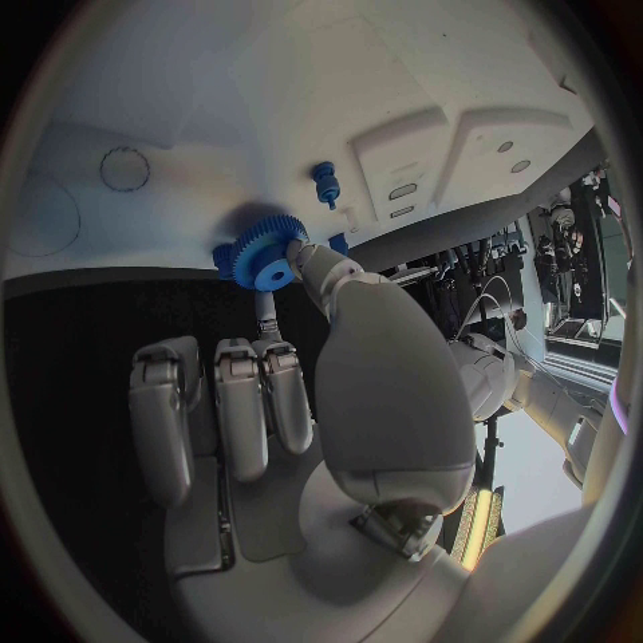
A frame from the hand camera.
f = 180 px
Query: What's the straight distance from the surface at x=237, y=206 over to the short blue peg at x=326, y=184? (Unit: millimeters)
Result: 58 mm
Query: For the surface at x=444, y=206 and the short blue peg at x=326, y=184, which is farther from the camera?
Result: the surface at x=444, y=206
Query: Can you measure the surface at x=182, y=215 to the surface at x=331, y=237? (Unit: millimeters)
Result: 152 mm
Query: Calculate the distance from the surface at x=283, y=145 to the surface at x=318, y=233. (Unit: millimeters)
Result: 112 mm
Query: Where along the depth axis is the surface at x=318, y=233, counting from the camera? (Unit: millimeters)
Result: 181 mm
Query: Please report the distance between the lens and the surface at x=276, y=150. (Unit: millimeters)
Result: 72 mm
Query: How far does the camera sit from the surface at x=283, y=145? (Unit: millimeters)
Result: 70 mm
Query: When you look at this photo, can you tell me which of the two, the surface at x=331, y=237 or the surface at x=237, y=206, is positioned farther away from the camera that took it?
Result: the surface at x=331, y=237
